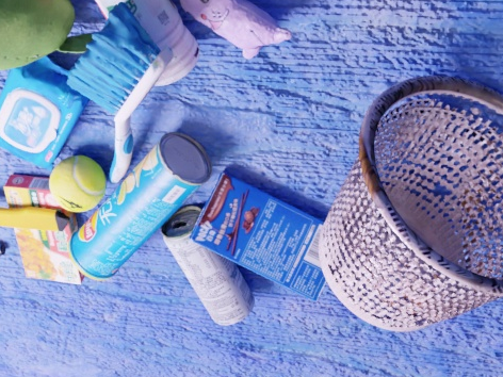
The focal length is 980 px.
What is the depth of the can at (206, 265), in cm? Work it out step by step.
Edges: (174, 213), (241, 320)
True size across the line of sight ≈ 14.9 cm
Size in the image = sqrt((241 - 174)^2 + (320 - 213)^2) = 126 px
Distance = focal length * true size / size in the image = 980 * 14.9 / 126 = 115.9 cm
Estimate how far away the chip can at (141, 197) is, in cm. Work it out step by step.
Edges: (78, 264), (200, 143)
True size across the line of sight ≈ 19.7 cm
Size in the image = sqrt((200 - 78)^2 + (264 - 143)^2) = 172 px
Distance = focal length * true size / size in the image = 980 * 19.7 / 172 = 112.2 cm
